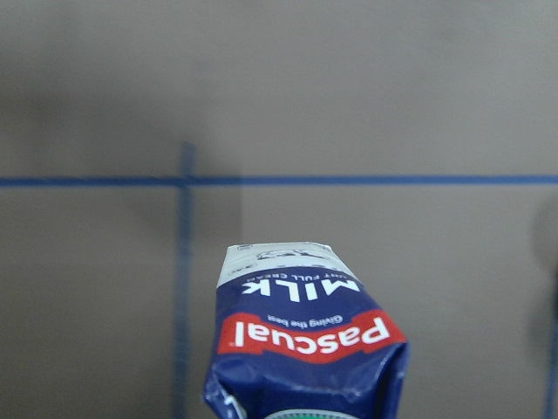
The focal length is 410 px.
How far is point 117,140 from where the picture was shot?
0.316m

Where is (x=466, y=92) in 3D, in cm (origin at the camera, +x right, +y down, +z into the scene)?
(15.2, -9.7, 32.9)

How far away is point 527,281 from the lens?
34.8 centimetres

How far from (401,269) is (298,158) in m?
0.127

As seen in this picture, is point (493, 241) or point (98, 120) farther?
point (493, 241)

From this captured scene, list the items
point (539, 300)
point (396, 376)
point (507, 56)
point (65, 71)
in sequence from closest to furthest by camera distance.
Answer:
point (396, 376), point (65, 71), point (507, 56), point (539, 300)

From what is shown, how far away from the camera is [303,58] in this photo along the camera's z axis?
31.9 centimetres

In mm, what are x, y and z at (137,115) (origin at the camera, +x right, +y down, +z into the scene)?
(-110, -75, 315)

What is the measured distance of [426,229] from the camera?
0.338 metres

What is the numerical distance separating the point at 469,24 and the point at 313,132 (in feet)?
0.499

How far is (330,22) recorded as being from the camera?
317 millimetres

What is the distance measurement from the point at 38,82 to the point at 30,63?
0.61 inches

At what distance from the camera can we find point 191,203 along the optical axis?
32.3 cm

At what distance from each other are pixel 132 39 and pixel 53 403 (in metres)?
0.299

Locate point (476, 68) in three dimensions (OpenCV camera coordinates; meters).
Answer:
(0.160, -0.116, 0.328)

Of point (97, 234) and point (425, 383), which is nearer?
point (97, 234)

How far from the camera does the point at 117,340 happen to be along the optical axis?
0.330 m

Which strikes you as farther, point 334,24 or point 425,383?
point 425,383

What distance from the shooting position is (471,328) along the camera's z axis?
34.9 centimetres

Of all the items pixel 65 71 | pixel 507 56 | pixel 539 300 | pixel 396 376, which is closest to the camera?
pixel 396 376

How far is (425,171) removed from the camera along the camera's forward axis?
13.13 inches

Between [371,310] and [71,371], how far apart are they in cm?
28.4

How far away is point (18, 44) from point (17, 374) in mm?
261
